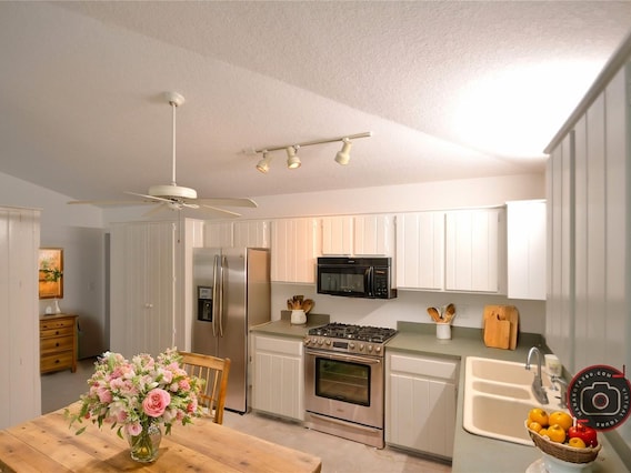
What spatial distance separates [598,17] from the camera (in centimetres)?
117

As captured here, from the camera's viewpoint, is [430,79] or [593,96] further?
[430,79]

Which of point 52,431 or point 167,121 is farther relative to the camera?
point 167,121

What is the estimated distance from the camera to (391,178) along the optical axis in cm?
355

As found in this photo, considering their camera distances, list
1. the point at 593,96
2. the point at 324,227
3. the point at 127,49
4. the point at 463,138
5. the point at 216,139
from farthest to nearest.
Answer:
the point at 324,227, the point at 216,139, the point at 463,138, the point at 127,49, the point at 593,96

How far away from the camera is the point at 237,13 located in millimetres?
1541

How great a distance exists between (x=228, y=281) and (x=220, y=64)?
2315 millimetres

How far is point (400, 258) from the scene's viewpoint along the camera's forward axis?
3.38 m

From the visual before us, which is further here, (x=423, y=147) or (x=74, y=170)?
(x=74, y=170)

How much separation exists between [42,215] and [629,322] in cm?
642

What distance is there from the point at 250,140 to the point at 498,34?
6.96ft

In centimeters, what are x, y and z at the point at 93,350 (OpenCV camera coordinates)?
(-352, 181, 582)

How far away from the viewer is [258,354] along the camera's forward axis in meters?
3.73

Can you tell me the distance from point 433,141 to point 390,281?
4.28 feet

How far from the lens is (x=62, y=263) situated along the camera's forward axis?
17.9 ft

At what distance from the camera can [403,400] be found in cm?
301

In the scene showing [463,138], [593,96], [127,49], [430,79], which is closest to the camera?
[593,96]

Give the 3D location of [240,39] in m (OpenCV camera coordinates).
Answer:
(-0.36, -0.94, 1.75)

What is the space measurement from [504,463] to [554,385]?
114cm

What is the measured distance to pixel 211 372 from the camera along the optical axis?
4.31 m

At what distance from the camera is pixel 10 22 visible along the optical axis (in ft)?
7.05

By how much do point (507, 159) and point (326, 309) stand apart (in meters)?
2.34

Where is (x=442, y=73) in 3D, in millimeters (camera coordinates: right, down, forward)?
(602, -770, 1718)
